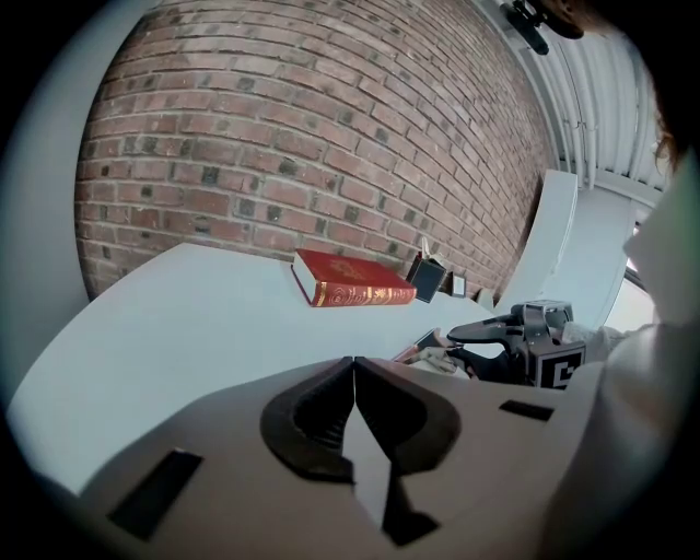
nearer of pixel (260, 275) and pixel (345, 328)	Pixel (345, 328)
est. distance pixel (357, 188) to pixel (364, 240)	145 millimetres
pixel (364, 240) depth from viewpoint	473 millimetres
dist pixel (251, 363) to pixel (247, 357)	9 millimetres
sensor-to-pixel (357, 188) distance	399 millimetres
pixel (440, 152) camera depth	421 millimetres
